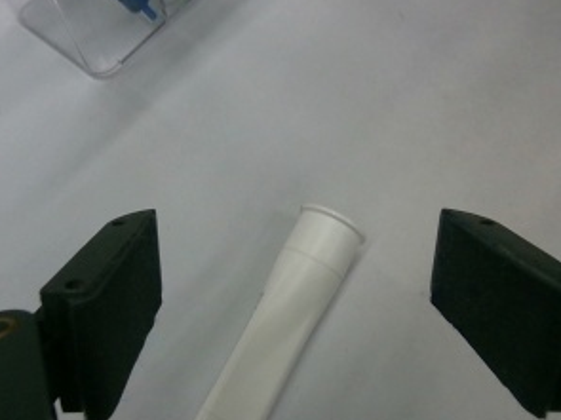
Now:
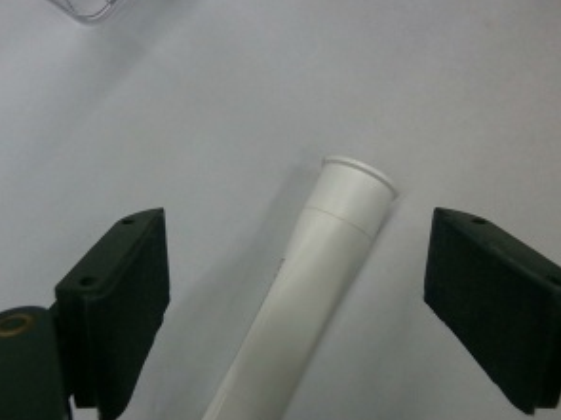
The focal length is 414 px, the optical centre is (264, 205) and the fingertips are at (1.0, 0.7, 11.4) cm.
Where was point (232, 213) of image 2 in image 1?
[218, 251]
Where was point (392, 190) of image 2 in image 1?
[360, 236]
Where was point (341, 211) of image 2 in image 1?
[315, 252]
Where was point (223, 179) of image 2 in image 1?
[211, 220]
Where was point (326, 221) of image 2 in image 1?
[301, 260]
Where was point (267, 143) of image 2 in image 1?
[251, 190]
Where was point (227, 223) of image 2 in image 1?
[213, 259]
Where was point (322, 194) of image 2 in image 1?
[299, 237]
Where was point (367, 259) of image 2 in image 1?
[338, 296]
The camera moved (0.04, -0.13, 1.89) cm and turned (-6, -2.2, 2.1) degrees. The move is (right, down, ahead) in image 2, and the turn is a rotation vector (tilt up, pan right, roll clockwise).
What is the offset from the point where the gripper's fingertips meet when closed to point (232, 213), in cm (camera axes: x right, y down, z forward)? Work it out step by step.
In image 1: (218, 251)
Lens distortion: small
With the camera's turn undone = (218, 251) rotated by (6, 2.2, -2.1) degrees = (235, 209)
Shift in y = 209 − 213 = -4 px, too small to triangulate
Depth by eye ≈ 14.6 cm
Right of the camera = (x − centre x) × depth ÷ focal length = (232 − 264) × 14.6 ÷ 414 = -1.1 cm
Down from the camera = (y − centre y) × depth ÷ focal length = (213 − 205) × 14.6 ÷ 414 = 0.3 cm
From the fingertips = (right, down, depth) − fingertips = (-1.1, 0.3, 14.6) − (1.0, 0.7, 11.4) = (-2.1, -0.4, 3.2) cm
Would closing now pinch that exact spot? no
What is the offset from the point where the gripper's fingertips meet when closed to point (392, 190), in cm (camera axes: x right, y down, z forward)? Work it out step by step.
In image 1: (360, 236)
Lens distortion: small
With the camera's turn undone = (360, 236) rotated by (6, 2.2, -2.1) degrees = (377, 189)
Shift in x = 377 − 392 = -15 px
Pixels from centre = 377 − 264 = 113 px
Depth = (focal length × move right − pixels from centre × move ahead) ÷ shift = (414 × 0.04 − 113 × 1.89) ÷ (-15) = (16.56 − 213.57) ÷ (-15) = -197.01 ÷ (-15) = 13.1 cm
Right of the camera = (x − centre x) × depth ÷ focal length = (392 − 264) × 13.1 ÷ 414 = 4.1 cm
Down from the camera = (y − centre y) × depth ÷ focal length = (190 − 205) × 13.1 ÷ 414 = -0.5 cm
From the fingertips = (right, down, depth) − fingertips = (4.1, -0.5, 13.1) − (1.0, 0.7, 11.4) = (3.1, -1.2, 1.7) cm
Would closing now pinch that exact spot? no
